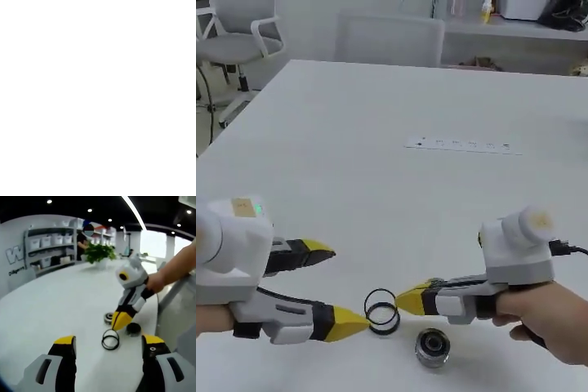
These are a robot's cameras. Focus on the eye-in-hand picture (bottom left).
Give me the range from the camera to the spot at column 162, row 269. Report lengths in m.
Roughly 0.220 metres.
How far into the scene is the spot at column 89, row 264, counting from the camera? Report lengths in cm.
Around 128.9 centimetres.
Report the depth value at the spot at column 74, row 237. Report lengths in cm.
Close to 210.5 centimetres.
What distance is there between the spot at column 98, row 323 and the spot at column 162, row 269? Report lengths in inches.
I'd say 10.8 inches.
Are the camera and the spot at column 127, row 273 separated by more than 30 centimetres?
No.
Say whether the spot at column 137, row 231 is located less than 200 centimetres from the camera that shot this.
No.
